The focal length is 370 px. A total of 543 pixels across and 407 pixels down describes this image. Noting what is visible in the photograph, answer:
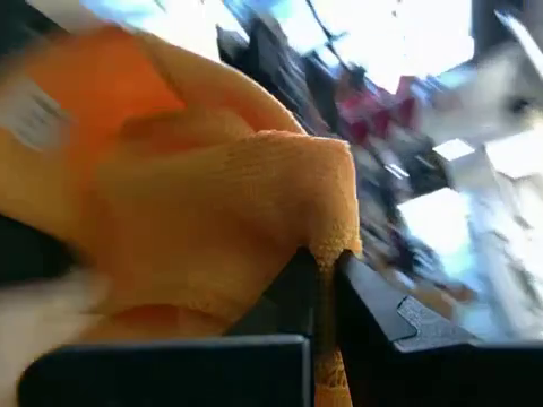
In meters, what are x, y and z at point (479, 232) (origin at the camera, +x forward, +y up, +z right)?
(3.738, -0.308, 2.214)

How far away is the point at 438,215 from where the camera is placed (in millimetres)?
3841

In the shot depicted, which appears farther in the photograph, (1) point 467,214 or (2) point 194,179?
(1) point 467,214

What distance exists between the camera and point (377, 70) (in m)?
3.380

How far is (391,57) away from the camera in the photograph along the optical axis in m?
3.352

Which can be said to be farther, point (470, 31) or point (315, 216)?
point (470, 31)

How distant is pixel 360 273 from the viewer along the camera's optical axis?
3.32 inches

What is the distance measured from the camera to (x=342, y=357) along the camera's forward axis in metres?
0.084

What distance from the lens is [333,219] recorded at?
0.325 ft

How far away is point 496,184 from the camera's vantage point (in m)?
3.699

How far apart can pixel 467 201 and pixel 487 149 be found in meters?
0.586

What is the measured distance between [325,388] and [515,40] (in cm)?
448.2

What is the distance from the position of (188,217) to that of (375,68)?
11.884 ft

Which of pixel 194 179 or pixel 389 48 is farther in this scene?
pixel 389 48

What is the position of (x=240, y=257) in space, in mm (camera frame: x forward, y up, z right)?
(118, -17, -10)

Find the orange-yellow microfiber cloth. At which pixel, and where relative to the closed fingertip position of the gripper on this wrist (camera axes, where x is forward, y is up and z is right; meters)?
(196, 192), offset (0.013, 0.022, -0.042)

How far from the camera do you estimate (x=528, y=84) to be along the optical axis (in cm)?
350.6

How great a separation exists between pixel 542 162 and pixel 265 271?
444.9 cm
